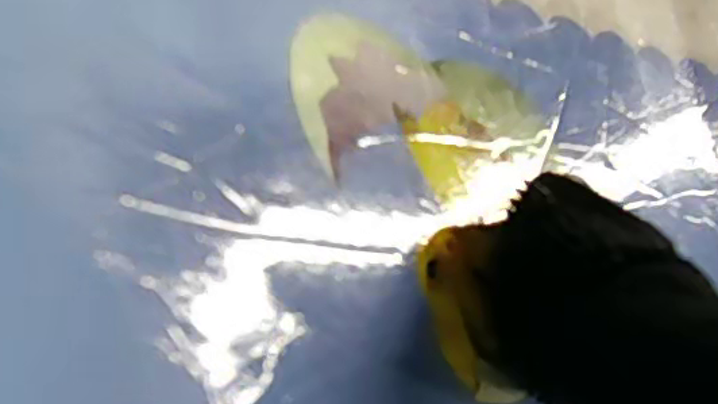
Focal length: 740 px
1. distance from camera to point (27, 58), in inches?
Roughly 4.0 in
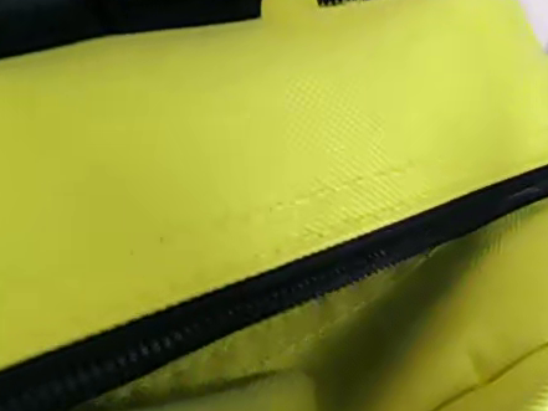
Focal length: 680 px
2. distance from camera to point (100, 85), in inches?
Roughly 4.0 in
